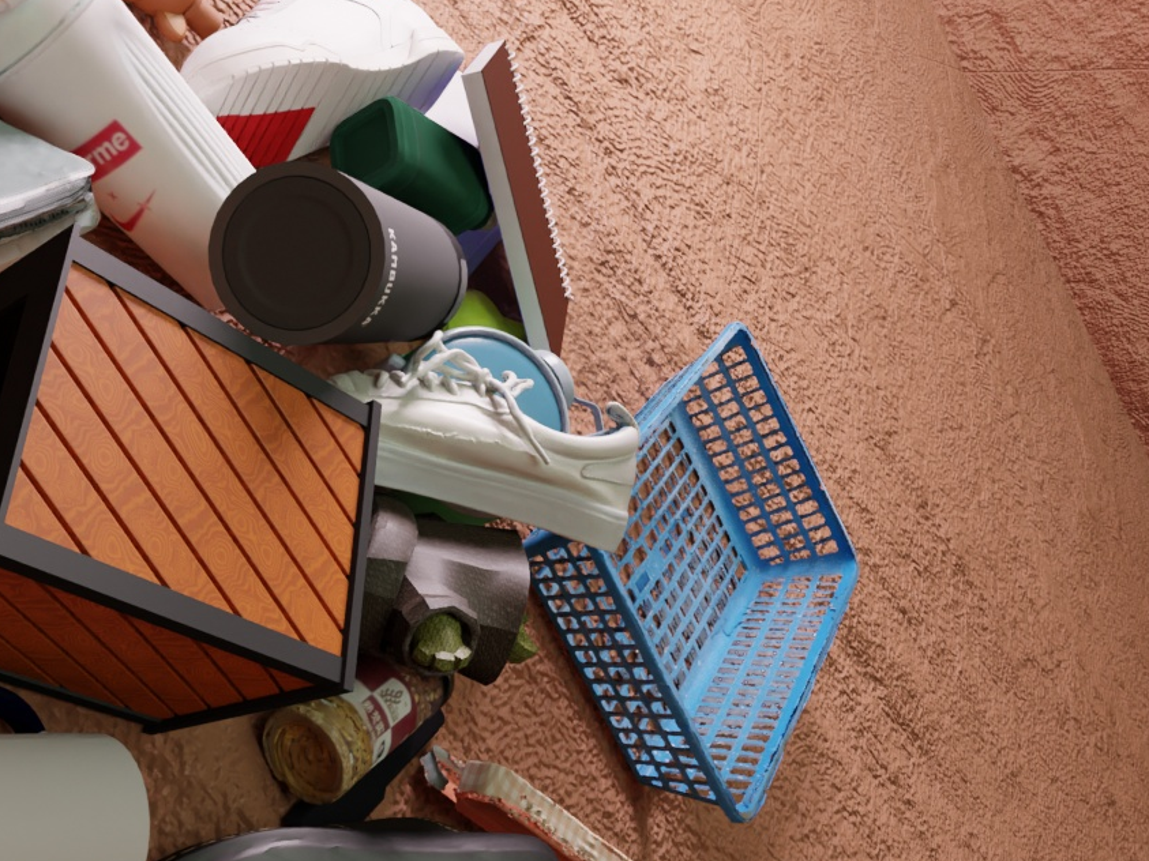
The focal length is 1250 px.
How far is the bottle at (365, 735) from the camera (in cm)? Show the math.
Edge pixels: (296, 799), (436, 675)
Real size parallel to the image plane ≈ 10.2 cm
Size in the image = √((436 − 296)² + (799 − 675)²) = 187 px
Distance = focal length × real size / size in the image = 1250 × 10.2 / 187 = 68.2 cm
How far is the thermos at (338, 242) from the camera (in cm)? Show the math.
Edge pixels: (208, 256), (465, 256)
Real size parallel to the image plane ≈ 13.8 cm
Size in the image = 465 − 208 = 257 px
Distance = focal length × real size / size in the image = 1250 × 13.8 / 257 = 67.1 cm
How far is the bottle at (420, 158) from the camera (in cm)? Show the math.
Edge pixels: (335, 128), (492, 214)
Real size parallel to the image plane ≈ 11.8 cm
Size in the image = √((492 − 335)² + (214 − 128)²) = 179 px
Distance = focal length × real size / size in the image = 1250 × 11.8 / 179 = 82.4 cm
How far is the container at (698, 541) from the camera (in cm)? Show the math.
Edge pixels: (729, 325), (745, 820)
Real size parallel to the image plane ≈ 38.7 cm
Size in the image = √((745 − 729)² + (820 − 325)²) = 495 px
Distance = focal length × real size / size in the image = 1250 × 38.7 / 495 = 97.7 cm
